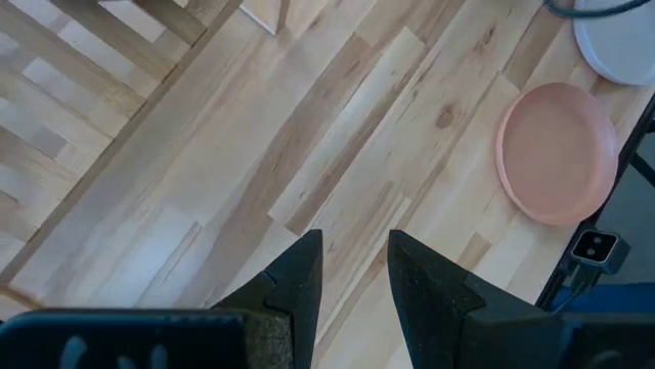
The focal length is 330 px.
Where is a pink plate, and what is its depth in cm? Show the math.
Pixel: (556, 141)
Endpoints: (557, 83), (557, 224)
Apparent span = 224 − 83 = 141 px
Physical span ≈ 19.0 cm
Depth = focal length × physical span ÷ apparent span = 330 × 19.0 ÷ 141 = 44.5 cm
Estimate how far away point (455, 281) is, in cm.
7.1
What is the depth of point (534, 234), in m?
0.442
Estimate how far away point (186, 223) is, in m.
0.344
